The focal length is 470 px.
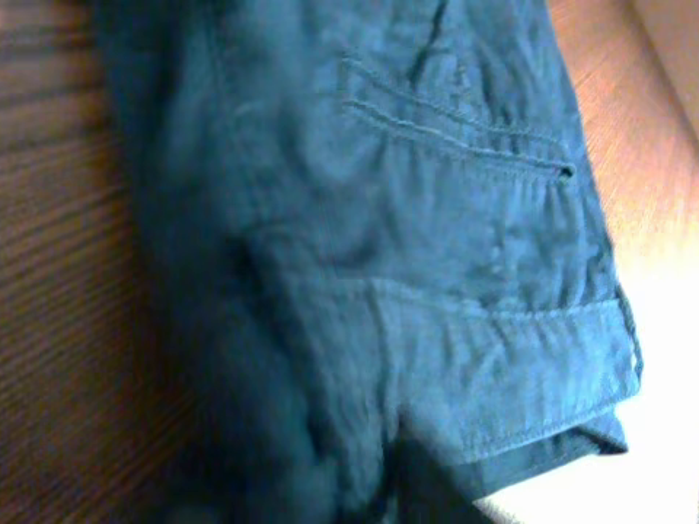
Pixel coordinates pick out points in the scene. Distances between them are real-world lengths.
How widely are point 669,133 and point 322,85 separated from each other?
0.48m

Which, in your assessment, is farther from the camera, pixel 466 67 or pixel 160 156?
pixel 466 67

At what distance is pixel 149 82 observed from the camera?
11.6cm

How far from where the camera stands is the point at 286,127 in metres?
0.14

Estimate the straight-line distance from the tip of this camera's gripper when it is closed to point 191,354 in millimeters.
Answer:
33

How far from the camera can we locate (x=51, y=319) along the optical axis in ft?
0.29

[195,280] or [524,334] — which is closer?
[195,280]

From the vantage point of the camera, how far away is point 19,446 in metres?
0.08

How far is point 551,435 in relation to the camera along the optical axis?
0.624 ft

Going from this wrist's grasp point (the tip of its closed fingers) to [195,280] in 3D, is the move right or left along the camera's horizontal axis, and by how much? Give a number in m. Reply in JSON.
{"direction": "left", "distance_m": 0.030}

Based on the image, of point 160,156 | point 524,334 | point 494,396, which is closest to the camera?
point 160,156

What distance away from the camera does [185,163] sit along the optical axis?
116 mm

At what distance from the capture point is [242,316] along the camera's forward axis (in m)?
0.11

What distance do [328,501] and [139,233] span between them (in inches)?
2.77

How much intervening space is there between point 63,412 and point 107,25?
9.2 cm

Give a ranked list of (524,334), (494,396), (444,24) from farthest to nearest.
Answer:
(444,24) > (524,334) > (494,396)

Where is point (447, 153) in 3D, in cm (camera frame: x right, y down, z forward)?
(4.1, -4.6, 20.3)

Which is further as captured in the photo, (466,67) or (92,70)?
(466,67)

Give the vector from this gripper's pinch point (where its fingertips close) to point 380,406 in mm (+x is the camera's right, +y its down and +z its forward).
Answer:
(16, 8, 43)

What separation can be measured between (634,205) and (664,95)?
0.27m

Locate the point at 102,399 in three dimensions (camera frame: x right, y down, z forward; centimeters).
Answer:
(-4.9, 2.8, 9.1)

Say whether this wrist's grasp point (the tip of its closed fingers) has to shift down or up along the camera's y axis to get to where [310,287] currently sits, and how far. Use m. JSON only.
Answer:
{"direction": "up", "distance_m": 0.027}

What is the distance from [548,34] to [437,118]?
166 millimetres

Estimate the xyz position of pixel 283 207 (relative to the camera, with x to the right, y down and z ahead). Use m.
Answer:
(-0.019, -0.016, 0.137)

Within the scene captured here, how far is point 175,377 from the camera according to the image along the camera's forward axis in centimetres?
10.2

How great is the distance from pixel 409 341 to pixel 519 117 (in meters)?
0.16

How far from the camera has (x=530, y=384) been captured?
0.19 metres
